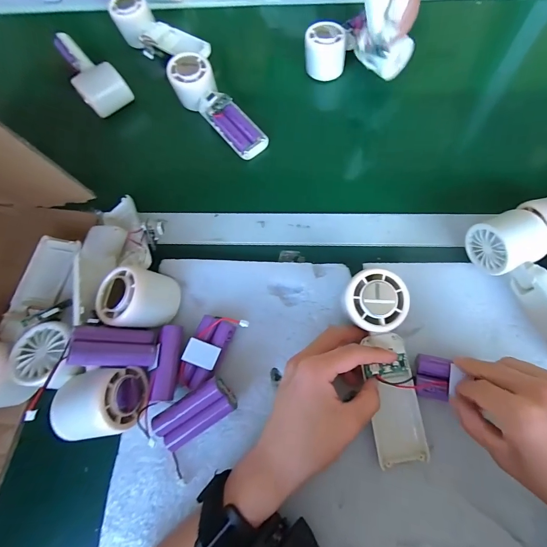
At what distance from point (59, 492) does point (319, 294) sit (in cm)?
38.7

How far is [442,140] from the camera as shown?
0.805 meters

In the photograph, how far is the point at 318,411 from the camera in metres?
0.253

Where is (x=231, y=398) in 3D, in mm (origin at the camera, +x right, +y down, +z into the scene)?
(-35, 109, 314)

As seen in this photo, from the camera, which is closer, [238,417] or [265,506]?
[265,506]

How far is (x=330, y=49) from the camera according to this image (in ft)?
1.323

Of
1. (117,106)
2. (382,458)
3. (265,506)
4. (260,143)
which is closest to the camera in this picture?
(265,506)

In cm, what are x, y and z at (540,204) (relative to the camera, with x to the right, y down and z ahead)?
(27.0, -7.1, 29.0)

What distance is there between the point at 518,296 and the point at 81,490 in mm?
555

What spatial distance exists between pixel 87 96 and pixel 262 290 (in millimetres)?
357

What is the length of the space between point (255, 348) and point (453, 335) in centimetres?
19.9

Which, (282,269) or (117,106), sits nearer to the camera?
(282,269)

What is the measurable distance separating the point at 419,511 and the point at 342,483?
2.52 inches

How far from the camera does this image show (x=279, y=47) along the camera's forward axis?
0.839 meters

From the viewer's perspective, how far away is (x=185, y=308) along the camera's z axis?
1.150 ft

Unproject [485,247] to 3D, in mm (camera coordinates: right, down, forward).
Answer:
(214, -27, 301)

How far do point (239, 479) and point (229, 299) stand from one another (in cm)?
15.6

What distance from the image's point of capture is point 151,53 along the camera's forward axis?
1.549 feet

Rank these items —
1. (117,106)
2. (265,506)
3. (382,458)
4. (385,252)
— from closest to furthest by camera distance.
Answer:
(265,506)
(382,458)
(385,252)
(117,106)

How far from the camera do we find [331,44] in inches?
15.61

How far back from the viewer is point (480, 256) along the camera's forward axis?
1.021 feet

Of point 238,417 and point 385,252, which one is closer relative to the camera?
point 238,417

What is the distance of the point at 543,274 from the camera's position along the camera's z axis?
0.891 ft
